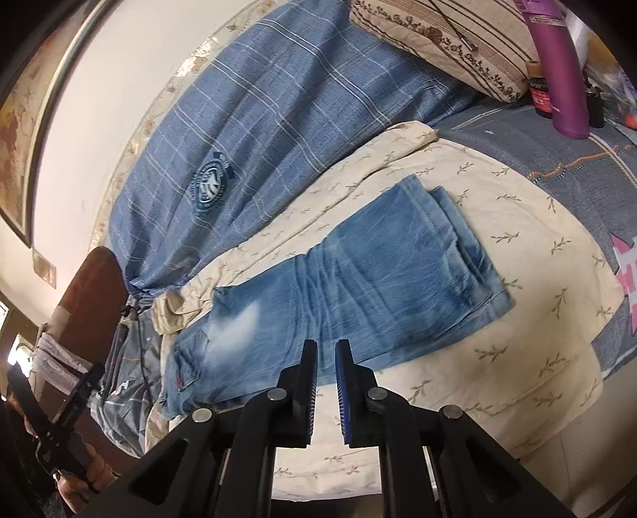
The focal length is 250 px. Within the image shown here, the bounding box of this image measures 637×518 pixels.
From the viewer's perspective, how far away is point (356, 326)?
8.88 inches

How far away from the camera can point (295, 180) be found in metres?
0.448

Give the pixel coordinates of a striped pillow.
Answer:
(438, 36)

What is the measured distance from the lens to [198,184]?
516 millimetres

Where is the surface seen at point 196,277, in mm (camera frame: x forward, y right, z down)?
(614, -352, -10)

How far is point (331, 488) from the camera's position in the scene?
0.165 meters

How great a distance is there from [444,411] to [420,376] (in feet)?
0.375

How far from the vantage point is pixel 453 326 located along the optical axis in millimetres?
169

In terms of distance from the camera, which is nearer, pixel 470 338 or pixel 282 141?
pixel 470 338

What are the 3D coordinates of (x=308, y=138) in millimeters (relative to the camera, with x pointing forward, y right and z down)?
(426, -29, -282)

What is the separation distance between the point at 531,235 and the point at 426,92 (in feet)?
1.213

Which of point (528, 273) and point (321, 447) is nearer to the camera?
point (528, 273)

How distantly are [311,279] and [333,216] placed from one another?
0.120m

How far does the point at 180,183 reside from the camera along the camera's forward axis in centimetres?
51.5

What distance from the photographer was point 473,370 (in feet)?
0.475

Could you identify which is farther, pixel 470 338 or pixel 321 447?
pixel 321 447

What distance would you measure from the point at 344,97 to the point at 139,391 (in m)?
0.818

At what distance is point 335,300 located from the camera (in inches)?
10.06
